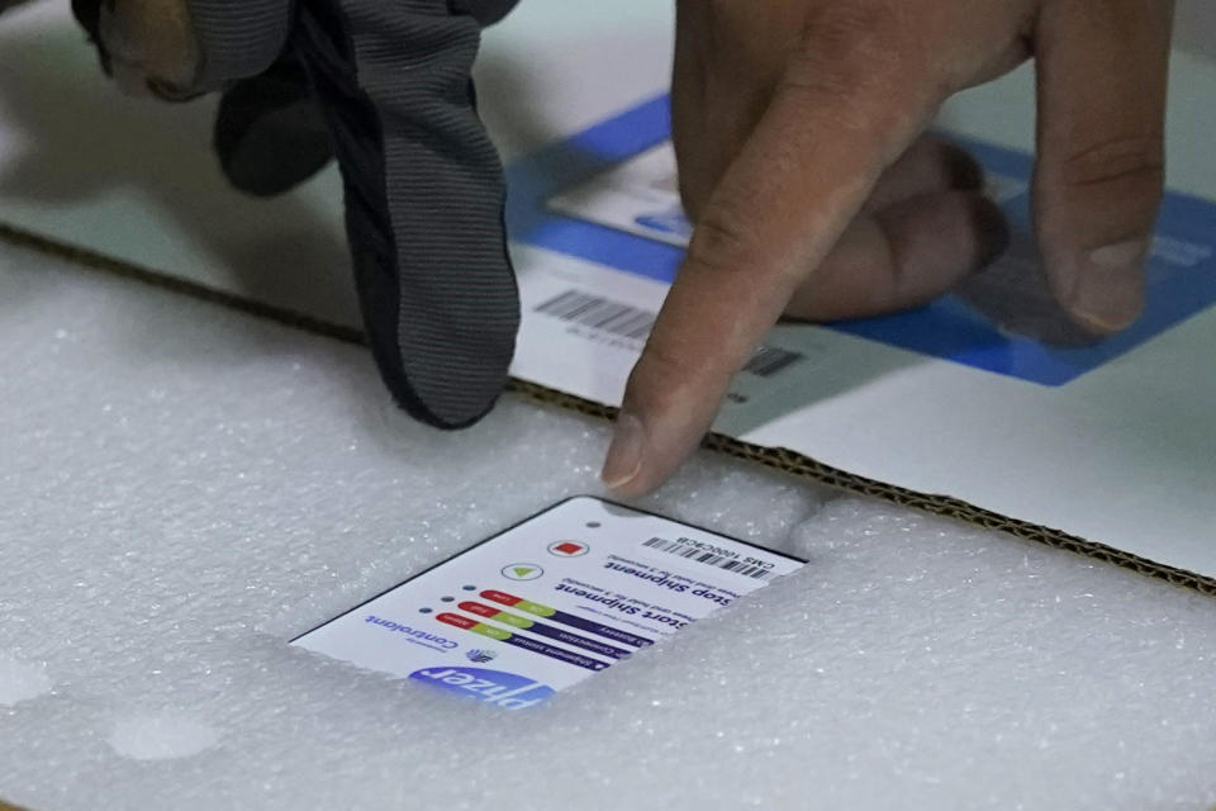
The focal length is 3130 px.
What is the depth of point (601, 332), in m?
0.68
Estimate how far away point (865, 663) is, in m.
0.56
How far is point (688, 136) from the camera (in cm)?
67.3
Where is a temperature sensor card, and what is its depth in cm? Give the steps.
Position in the image: (546, 603)
Edge pixels: (299, 645), (801, 561)
Apparent size = √((801 - 299)² + (645 - 561)²) = 509 px
Real size ≈ 9.5 cm
Distance from the camera = focal length · real size / apparent size = 3130 · 9.5 / 509 = 58.4 cm
